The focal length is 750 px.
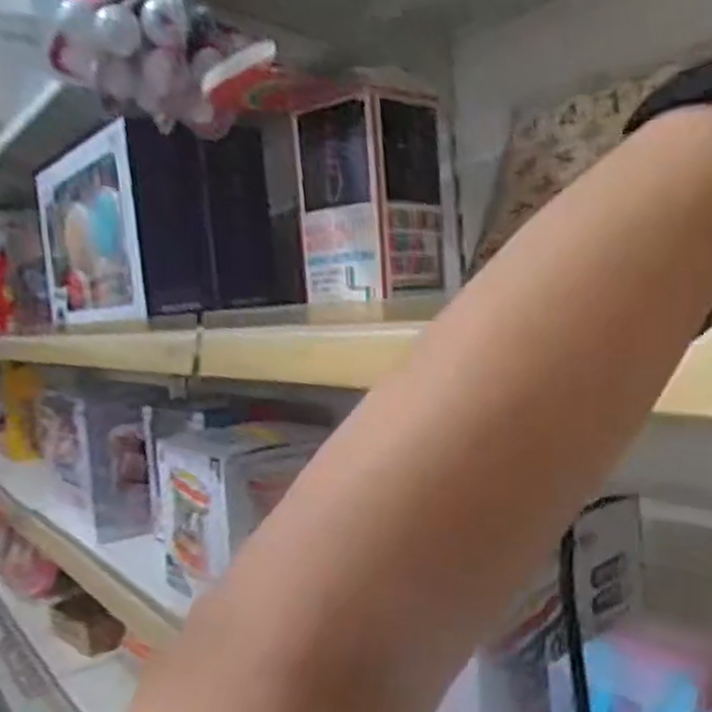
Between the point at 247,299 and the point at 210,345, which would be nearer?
the point at 210,345

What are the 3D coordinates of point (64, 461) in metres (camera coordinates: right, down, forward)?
(-0.569, 0.205, 1.461)

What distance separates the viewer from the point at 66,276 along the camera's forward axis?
1114 mm

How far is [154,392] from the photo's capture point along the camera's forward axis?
1310 millimetres

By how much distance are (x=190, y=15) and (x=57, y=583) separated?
5.558ft

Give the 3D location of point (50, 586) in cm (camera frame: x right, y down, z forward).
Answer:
(-79.5, 60.0, 195.3)

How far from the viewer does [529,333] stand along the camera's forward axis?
0.19 metres

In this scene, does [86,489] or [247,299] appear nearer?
[247,299]

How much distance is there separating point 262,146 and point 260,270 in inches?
6.21

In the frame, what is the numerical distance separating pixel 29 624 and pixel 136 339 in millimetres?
1261

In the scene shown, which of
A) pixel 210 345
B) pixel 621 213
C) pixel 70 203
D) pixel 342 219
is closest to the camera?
pixel 621 213

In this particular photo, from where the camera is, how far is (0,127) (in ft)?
5.00

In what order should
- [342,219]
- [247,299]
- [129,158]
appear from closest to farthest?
[342,219], [129,158], [247,299]

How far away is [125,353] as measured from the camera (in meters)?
1.20

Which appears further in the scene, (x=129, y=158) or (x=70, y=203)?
(x=70, y=203)

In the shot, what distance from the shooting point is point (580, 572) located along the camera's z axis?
1.788 ft

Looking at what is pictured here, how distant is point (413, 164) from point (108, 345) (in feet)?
2.39

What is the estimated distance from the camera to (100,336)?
1197 mm

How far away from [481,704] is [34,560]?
5.466 ft

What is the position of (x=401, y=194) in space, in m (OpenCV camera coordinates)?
(0.038, -0.136, 0.628)

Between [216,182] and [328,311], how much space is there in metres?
0.35

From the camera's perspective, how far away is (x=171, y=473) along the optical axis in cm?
98.9

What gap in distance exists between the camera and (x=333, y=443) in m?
0.19
